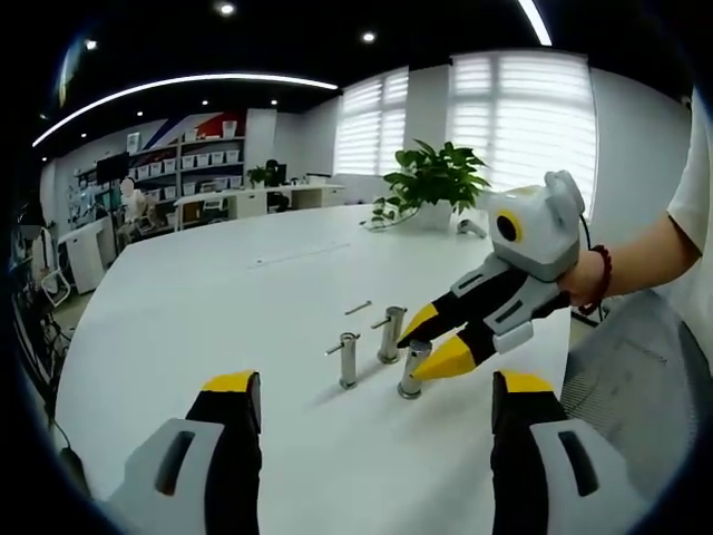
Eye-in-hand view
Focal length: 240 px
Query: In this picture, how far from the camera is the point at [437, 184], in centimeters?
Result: 79.6
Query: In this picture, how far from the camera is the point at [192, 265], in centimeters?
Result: 44.5
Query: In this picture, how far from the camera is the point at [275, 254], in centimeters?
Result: 54.4
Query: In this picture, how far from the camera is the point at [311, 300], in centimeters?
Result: 36.5
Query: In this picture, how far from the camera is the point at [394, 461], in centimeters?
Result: 14.2
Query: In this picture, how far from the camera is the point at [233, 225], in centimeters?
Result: 82.2
